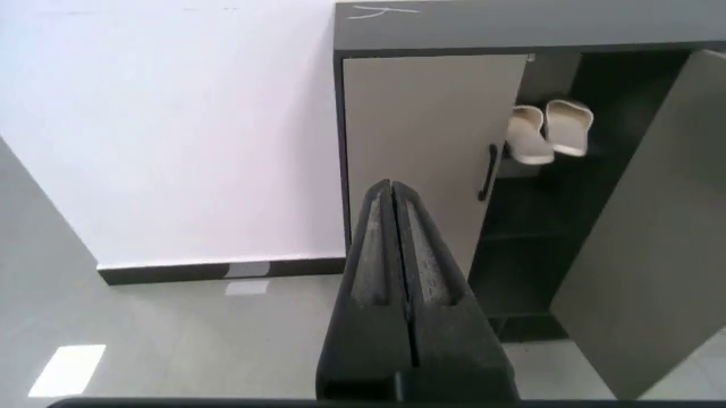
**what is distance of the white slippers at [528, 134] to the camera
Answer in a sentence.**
Measured from the camera, the white slippers at [528, 134] is 24.4 inches away.

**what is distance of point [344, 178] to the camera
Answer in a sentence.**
Measured from the camera, point [344, 178] is 21.0 inches away.

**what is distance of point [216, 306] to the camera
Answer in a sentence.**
Measured from the camera, point [216, 306] is 39.1 inches away.

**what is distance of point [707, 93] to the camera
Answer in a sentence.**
Measured from the camera, point [707, 93] is 18.0 inches away.

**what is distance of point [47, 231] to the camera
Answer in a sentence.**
Measured from the camera, point [47, 231] is 46.4 inches away.

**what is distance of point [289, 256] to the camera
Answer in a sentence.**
Measured from the camera, point [289, 256] is 40.6 inches away.

